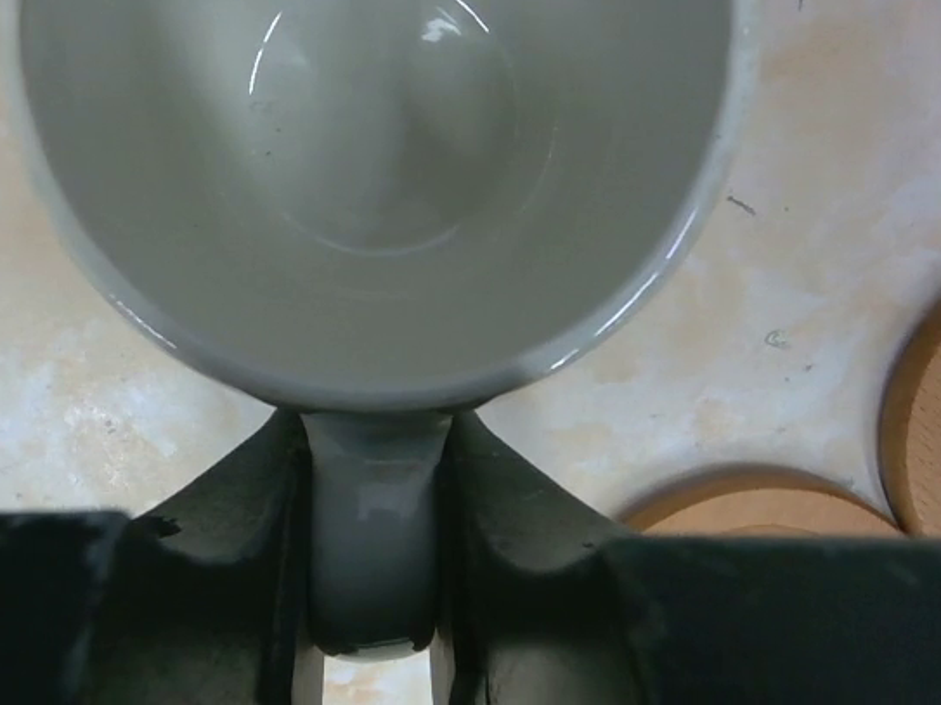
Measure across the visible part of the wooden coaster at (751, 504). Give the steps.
Physical size ≈ 4.6 cm
Edges: (642, 503), (860, 503)
Apparent size = 860 − 642 = 218 px
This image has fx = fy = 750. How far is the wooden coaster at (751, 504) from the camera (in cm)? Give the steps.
Distance = focal length × physical size / apparent size = 750 × 4.6 / 218 = 15.8 cm
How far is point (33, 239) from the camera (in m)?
0.165
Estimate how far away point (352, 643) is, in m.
0.095
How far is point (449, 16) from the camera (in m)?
0.149
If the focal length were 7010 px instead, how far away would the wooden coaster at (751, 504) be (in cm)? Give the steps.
Distance = focal length × physical size / apparent size = 7010 × 4.6 / 218 = 147.9 cm
